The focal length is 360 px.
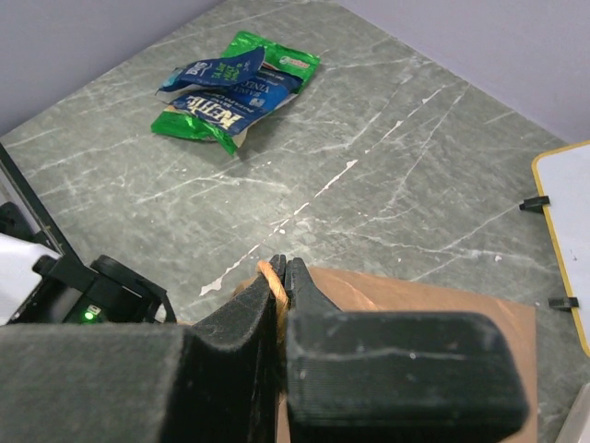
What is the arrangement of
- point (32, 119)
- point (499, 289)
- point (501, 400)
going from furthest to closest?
point (32, 119) > point (499, 289) > point (501, 400)

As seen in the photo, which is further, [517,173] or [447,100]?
[447,100]

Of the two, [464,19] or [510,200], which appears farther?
[464,19]

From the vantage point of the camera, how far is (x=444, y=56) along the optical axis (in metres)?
0.675

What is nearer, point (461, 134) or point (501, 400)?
point (501, 400)

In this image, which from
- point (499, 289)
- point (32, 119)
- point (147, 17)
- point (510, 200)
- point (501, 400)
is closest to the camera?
point (501, 400)

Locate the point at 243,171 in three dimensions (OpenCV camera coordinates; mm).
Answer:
(-96, -79, 603)

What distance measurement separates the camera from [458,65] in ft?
2.176

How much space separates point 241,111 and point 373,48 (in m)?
0.317

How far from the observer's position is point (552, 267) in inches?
20.00

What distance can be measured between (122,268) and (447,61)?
2.194 ft

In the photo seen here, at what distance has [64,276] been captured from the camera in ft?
0.742

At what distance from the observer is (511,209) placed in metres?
0.549

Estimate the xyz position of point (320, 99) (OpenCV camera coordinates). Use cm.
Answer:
(3.4, -21.9, 66.3)

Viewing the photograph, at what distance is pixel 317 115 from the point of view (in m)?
0.646

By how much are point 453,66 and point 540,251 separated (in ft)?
1.221

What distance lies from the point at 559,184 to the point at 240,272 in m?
0.479

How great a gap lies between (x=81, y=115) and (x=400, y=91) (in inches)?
23.54

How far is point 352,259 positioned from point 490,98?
401 millimetres

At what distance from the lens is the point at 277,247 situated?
54.1 centimetres

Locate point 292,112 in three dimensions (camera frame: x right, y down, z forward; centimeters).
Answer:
(-1.7, -19.2, 65.3)

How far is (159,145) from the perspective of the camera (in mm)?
636

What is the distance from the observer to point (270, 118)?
64.9 cm
